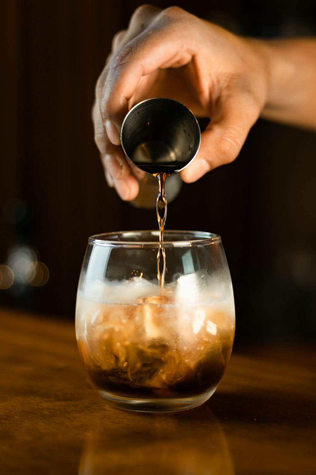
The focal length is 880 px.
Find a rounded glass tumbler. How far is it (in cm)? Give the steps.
Location: (155, 319)
Edges: (154, 231), (157, 410)
Size in the image = √((157 - 154)² + (410 - 231)²) = 179 px
True size ≈ 9.0 cm
Distance from the camera = focal length · true size / size in the image = 880 · 9.0 / 179 = 44.2 cm
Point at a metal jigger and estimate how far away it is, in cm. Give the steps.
Location: (158, 146)
Edges: (151, 207), (165, 98)
Size in the image = √((165 - 151)² + (207 - 98)²) = 110 px
True size ≈ 6.1 cm
Distance from the camera = focal length · true size / size in the image = 880 · 6.1 / 110 = 48.8 cm
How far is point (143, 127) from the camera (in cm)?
48.3
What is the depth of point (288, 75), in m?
0.645
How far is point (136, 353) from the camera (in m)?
0.436
